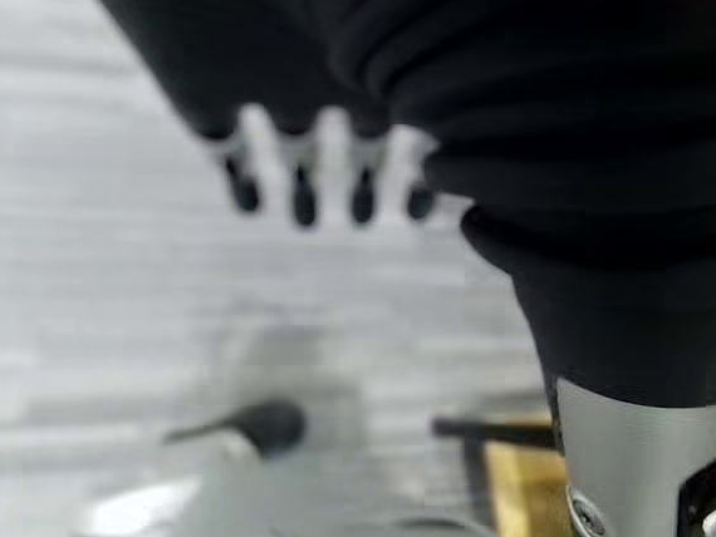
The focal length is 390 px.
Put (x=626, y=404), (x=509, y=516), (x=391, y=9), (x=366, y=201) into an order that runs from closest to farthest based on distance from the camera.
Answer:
(x=391, y=9), (x=626, y=404), (x=366, y=201), (x=509, y=516)

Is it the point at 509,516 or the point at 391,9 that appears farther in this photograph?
the point at 509,516

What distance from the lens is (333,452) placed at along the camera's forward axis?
511mm

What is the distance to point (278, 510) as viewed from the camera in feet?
0.653

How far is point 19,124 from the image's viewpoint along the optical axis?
548 millimetres

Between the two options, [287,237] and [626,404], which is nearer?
[626,404]

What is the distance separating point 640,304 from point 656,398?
0.101 ft

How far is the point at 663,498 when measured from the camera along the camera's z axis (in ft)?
0.337

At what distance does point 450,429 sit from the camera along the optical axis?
0.514 metres

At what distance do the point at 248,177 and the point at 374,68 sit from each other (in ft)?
0.297

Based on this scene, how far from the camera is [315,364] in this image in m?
0.544

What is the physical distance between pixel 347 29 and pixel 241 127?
5.9 centimetres

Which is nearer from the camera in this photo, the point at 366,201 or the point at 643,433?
the point at 643,433

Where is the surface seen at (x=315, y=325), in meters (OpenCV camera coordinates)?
(-0.061, 0.083, 0.560)

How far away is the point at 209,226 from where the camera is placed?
57.0cm

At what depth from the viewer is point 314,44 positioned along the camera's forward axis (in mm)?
85

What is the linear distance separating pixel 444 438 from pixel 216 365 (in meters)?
0.329

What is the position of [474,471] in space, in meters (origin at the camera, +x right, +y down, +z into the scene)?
(0.161, 0.282, 0.537)

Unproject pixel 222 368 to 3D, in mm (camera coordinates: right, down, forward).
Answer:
(-181, 134, 519)

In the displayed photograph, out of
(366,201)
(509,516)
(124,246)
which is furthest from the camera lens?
(124,246)

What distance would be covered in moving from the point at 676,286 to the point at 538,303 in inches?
0.97

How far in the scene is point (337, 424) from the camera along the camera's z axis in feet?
1.719

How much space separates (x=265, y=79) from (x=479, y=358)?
0.571m
